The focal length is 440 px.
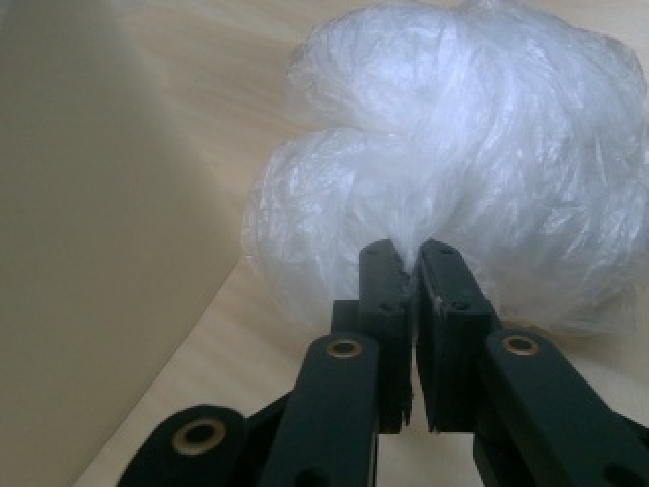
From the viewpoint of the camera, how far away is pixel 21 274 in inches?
4.62

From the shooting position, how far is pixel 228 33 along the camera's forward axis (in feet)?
0.970

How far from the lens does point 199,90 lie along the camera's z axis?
0.269 m

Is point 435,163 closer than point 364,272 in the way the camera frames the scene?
No

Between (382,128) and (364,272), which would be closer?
(364,272)

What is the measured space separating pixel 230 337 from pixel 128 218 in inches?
2.46

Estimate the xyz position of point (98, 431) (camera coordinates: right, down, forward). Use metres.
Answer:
(-0.078, 0.065, 0.159)

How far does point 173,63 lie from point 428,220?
0.813 ft

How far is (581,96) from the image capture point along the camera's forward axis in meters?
0.111

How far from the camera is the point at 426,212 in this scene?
10.5 cm

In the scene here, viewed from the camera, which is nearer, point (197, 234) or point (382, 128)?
point (382, 128)

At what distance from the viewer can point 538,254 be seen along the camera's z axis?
104 mm

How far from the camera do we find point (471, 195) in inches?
4.18

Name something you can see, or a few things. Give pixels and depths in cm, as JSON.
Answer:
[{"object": "plastic ball", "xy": [473, 143], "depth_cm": 11.0}]

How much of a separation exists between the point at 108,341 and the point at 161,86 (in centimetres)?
18.7

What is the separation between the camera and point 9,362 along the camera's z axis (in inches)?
4.89

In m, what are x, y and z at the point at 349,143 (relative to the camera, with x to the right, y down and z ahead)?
(0.007, -0.028, 0.122)

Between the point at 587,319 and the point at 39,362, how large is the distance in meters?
0.157
